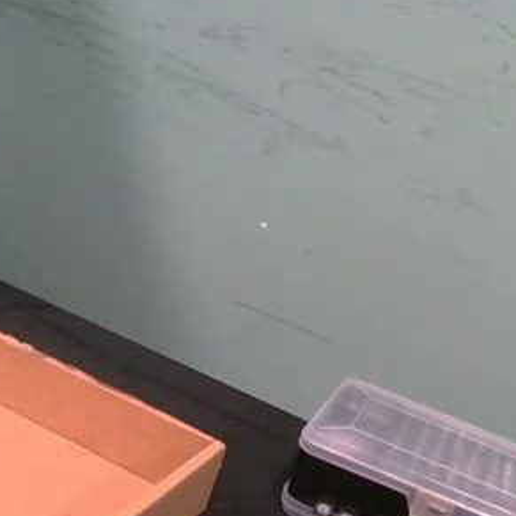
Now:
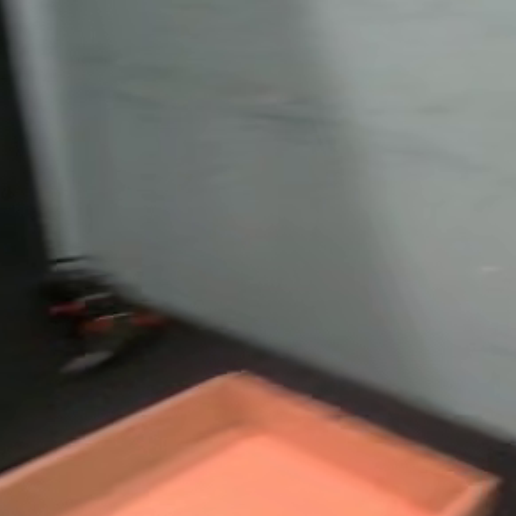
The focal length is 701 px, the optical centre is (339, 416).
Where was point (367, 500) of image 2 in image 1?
[77, 460]
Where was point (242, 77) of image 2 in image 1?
out of view
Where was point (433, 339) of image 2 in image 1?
[201, 297]
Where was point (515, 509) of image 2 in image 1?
[261, 480]
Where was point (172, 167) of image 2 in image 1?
out of view
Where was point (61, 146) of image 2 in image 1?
out of view
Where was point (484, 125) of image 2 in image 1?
[273, 61]
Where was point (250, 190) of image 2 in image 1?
out of view
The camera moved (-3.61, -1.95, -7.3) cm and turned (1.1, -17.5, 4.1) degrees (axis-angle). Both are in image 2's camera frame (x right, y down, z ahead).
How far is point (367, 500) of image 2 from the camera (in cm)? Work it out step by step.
Same point in image 1: (77, 460)
Lens distortion: small
Without the rotation = (77, 460) rotated by (-1.1, 17.5, -4.1) degrees = (306, 481)
Disparity in x = 306 − 367 = -61 px
Pixels from centre = 306 − 339 = -33 px
Depth = (focal length × move right − pixels from centre × move ahead) ÷ disparity = (701 × (-3.61) − (-33) × (-7.3)) ÷ (-61) = (-2530.61 − 240.9) ÷ (-61) = -2771.51 ÷ (-61) = 45.4 cm
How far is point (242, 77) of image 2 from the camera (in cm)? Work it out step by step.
Same point in image 1: out of view, so can't triangulate
Depth ≈ 86.7 cm
